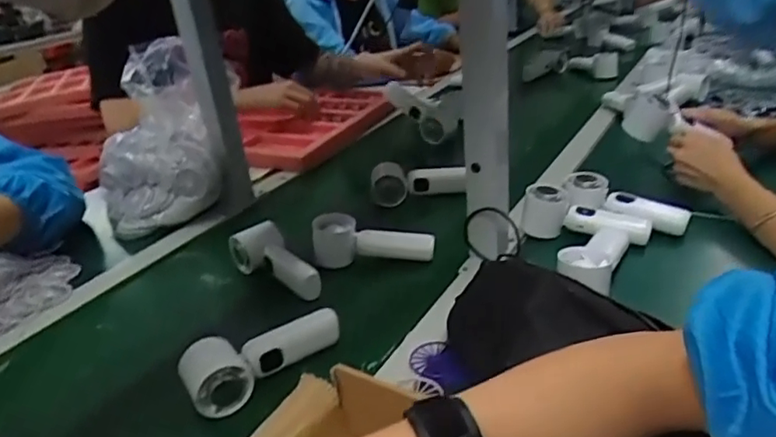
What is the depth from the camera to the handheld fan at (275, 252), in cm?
72.3
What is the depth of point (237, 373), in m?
0.545
